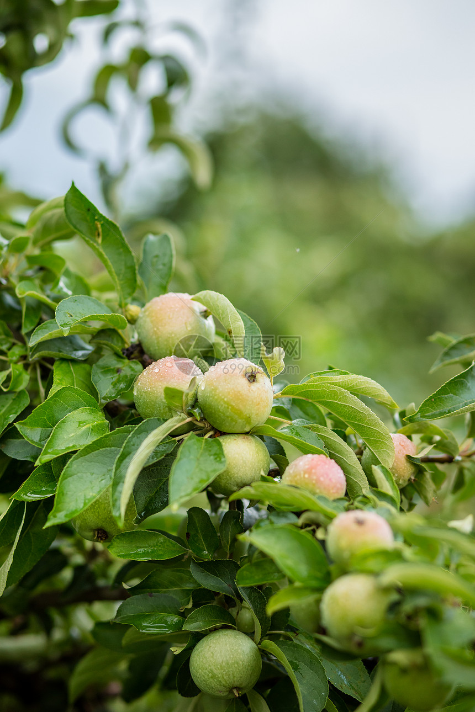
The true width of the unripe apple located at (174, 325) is 4.7 cm.
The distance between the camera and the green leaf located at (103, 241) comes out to 43.7 cm.
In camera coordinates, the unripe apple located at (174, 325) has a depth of 41.3 cm.
